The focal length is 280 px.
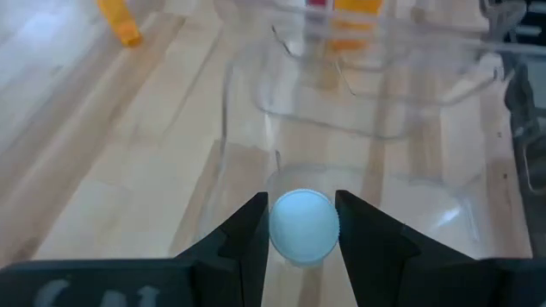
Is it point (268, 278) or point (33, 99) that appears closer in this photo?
point (268, 278)

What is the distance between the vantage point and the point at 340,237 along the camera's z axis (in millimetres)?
95

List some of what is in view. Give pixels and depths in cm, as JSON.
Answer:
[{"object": "greenish medicine bottle", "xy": [304, 223], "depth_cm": 9.6}]

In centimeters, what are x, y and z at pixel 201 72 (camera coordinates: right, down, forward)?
(-6.8, -7.7, 26.7)

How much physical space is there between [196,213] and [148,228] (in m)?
0.034

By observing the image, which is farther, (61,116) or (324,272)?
(61,116)

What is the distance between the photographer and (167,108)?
24.7 centimetres

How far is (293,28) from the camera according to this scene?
0.968ft

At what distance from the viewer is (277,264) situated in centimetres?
18.0

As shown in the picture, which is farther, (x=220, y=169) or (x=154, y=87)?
(x=154, y=87)

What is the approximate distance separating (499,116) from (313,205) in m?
0.228

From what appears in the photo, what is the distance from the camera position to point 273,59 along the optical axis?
0.274m

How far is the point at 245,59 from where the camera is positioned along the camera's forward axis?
0.274 meters

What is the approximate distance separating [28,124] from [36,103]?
0.077ft

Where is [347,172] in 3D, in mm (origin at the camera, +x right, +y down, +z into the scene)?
(57, 14, 211)

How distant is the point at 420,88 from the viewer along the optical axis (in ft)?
0.820

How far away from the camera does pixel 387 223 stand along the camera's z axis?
0.074 m

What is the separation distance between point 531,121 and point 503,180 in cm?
6.0
